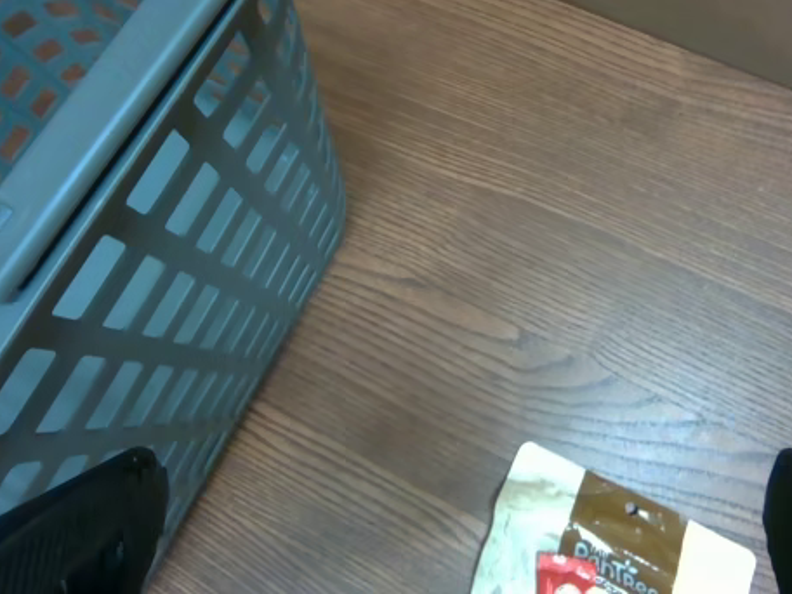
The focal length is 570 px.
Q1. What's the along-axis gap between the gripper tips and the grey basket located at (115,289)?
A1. Still 77 millimetres.

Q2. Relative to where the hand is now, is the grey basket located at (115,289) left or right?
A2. left

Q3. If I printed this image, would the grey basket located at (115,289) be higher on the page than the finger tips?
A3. Yes.

